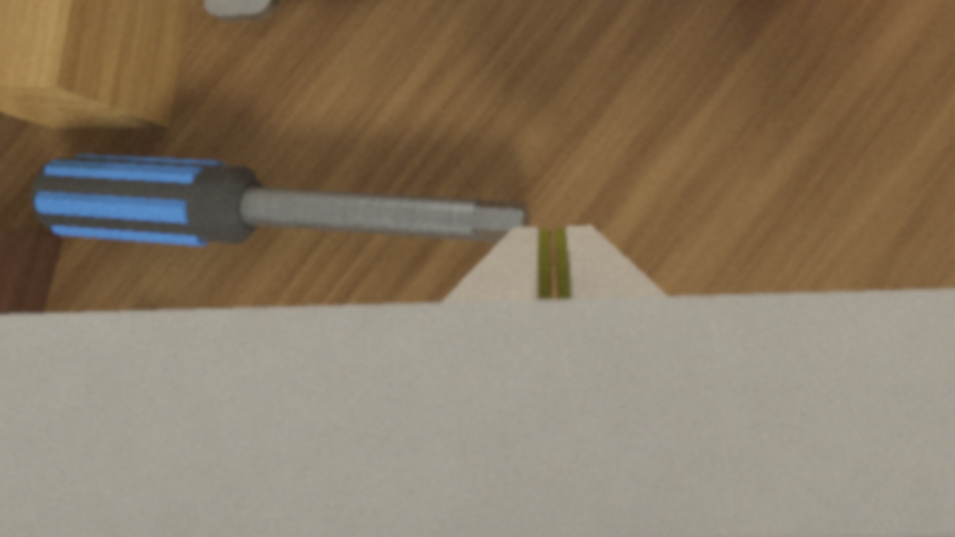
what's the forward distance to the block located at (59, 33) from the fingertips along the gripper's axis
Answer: 3.1 cm
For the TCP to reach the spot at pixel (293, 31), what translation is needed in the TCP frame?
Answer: left: 6.1 cm / up: 2.8 cm / forward: 5.9 cm
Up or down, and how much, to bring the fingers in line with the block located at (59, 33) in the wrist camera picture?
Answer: up: 3.2 cm
